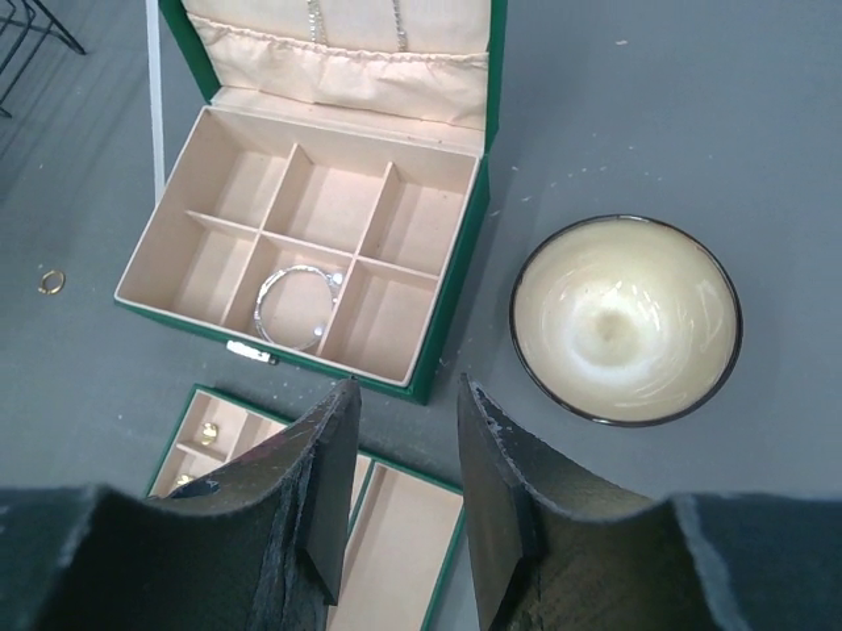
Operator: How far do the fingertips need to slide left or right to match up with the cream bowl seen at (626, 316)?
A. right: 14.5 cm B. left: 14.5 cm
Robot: A
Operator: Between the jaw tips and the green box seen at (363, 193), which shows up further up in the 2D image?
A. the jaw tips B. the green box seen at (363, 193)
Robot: B
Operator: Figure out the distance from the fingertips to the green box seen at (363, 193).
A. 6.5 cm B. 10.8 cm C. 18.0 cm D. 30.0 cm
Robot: D
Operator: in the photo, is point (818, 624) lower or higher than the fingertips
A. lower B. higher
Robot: A
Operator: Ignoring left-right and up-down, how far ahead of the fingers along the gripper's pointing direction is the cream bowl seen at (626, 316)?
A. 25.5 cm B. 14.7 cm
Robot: B
